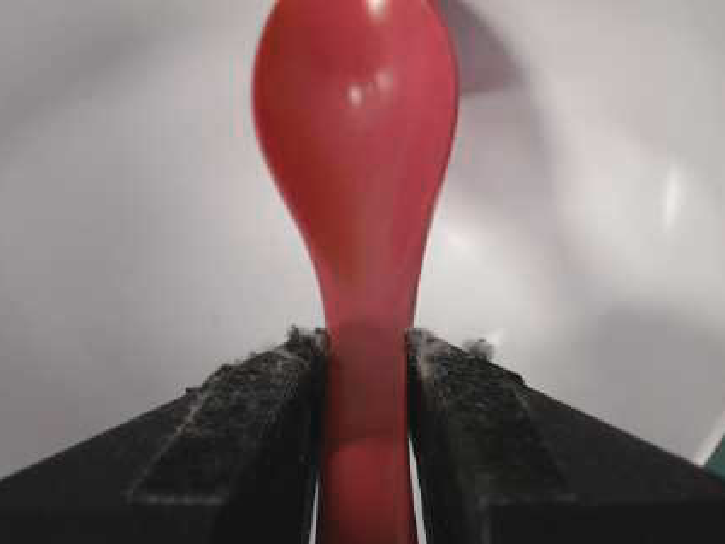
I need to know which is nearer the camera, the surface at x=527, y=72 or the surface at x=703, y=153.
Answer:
The surface at x=703, y=153
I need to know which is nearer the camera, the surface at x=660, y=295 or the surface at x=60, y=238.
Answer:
The surface at x=660, y=295
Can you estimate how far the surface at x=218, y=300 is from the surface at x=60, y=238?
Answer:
35 millimetres
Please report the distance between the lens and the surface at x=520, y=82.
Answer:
219 millimetres
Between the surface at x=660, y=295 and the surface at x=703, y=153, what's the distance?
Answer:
26 millimetres
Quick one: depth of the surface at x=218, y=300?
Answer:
236 millimetres
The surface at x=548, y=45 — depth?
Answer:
211 millimetres
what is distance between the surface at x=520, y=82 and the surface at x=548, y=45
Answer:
11 millimetres
